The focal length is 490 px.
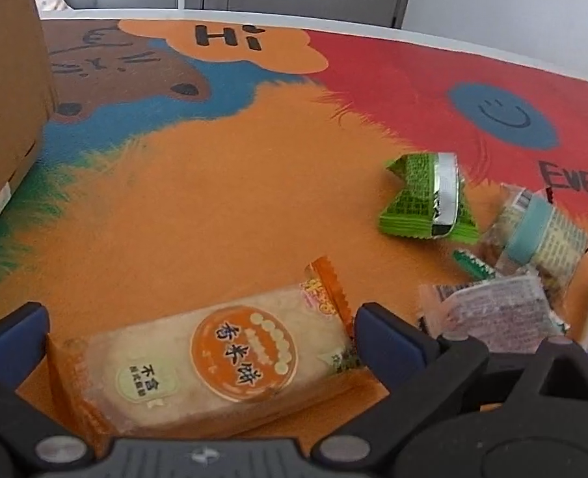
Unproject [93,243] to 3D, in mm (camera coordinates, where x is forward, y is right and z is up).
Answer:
(180, -79, -3)

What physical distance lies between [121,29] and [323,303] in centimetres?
28.2

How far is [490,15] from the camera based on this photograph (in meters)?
1.179

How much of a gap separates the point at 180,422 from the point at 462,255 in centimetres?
13.8

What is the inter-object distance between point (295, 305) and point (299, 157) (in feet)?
0.371

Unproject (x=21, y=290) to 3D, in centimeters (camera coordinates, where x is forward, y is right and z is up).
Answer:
(15.8, -9.9, -2.1)

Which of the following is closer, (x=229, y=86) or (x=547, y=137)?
(x=229, y=86)

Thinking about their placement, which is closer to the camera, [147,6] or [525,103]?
[525,103]

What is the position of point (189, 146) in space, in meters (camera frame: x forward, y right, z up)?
(0.235, -0.052, 0.046)

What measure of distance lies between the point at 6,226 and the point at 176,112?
117 mm

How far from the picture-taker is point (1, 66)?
138mm

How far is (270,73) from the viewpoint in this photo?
0.306 m

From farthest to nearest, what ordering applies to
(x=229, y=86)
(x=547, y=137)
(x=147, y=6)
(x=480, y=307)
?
(x=147, y=6) → (x=547, y=137) → (x=229, y=86) → (x=480, y=307)

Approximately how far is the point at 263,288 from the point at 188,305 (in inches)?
1.15

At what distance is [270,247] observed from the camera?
0.650 ft

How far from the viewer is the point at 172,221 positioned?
198mm

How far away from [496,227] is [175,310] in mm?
140

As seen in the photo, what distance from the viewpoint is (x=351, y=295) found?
0.189m

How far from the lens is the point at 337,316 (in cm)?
15.1

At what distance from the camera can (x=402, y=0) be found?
170.2cm

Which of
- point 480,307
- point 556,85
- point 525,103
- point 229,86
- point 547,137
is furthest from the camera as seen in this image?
point 556,85

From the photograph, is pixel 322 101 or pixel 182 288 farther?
pixel 322 101

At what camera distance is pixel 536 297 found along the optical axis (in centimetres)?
16.5
